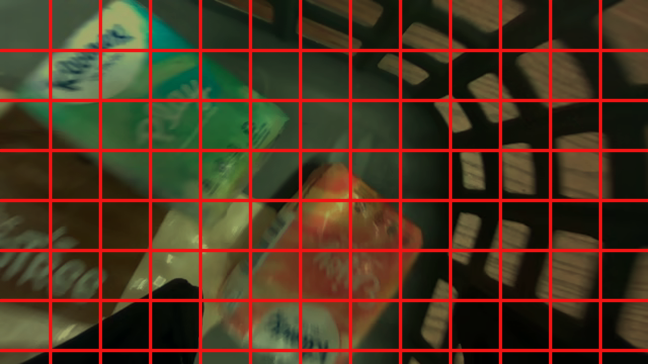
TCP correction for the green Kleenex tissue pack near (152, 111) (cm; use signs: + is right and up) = (-5.8, 4.5)
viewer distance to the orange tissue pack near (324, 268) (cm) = 12.5
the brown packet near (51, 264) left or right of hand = left
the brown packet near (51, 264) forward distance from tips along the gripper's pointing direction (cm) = 1.8
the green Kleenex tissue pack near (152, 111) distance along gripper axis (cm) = 4.0
